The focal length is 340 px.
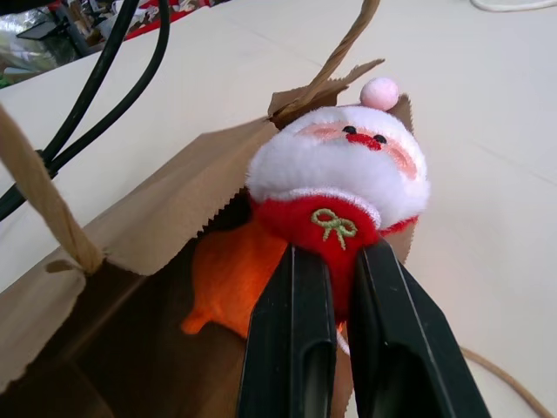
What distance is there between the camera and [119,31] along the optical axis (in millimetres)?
159

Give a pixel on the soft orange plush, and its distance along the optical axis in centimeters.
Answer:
(230, 278), 16.3 centimeters

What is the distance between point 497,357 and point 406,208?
10.7 cm

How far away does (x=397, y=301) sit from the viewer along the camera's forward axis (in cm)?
6.3

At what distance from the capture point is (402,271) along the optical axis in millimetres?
70

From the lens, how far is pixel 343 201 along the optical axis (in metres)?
0.08

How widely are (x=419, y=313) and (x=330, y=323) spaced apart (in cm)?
1.7

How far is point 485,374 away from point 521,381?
1.3 centimetres

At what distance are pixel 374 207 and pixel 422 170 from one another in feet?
0.09

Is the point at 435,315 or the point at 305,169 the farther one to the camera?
the point at 305,169

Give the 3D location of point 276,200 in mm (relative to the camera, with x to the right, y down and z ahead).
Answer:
(1, -2, 88)

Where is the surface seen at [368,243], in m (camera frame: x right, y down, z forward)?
(0.021, 0.008, 0.075)

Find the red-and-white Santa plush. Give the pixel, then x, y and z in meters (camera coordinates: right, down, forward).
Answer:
(344, 178), at (0.018, -0.008, 0.088)

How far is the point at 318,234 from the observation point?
7.5 cm

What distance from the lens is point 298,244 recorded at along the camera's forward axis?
0.08 metres

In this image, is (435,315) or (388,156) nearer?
(435,315)

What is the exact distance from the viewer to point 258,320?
6.2cm

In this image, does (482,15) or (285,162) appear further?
(482,15)

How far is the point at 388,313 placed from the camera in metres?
0.06
